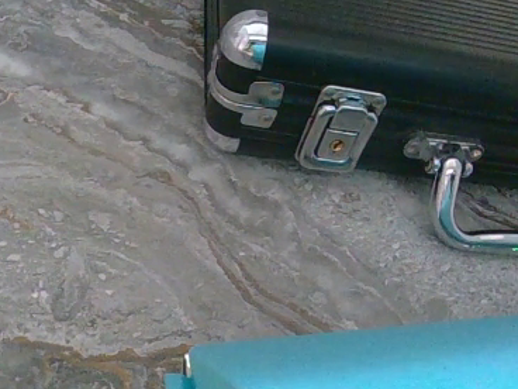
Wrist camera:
As a diptych made by cutting this image in two, which panel shows the latch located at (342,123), right or left? right
Of the two sideways gaps around the latch, is the gap to the left border the larger one? yes
